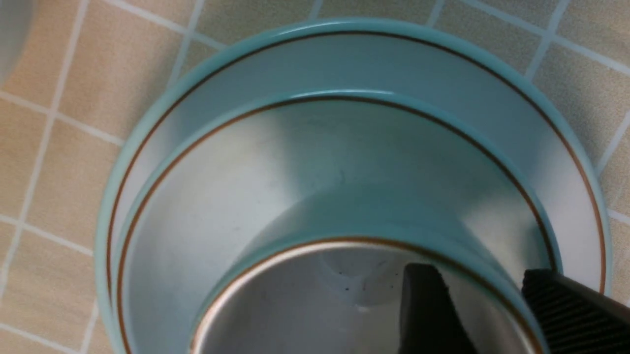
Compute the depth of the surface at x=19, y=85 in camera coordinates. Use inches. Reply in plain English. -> Close to 6.3 in.
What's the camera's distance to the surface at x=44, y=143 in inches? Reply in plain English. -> Estimated at 6.5 in.
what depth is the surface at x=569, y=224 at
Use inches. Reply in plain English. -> Maybe 5.8 in.
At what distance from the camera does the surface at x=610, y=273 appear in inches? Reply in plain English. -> 6.4 in, roughly.
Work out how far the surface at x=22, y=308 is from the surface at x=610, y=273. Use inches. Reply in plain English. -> approx 8.9 in
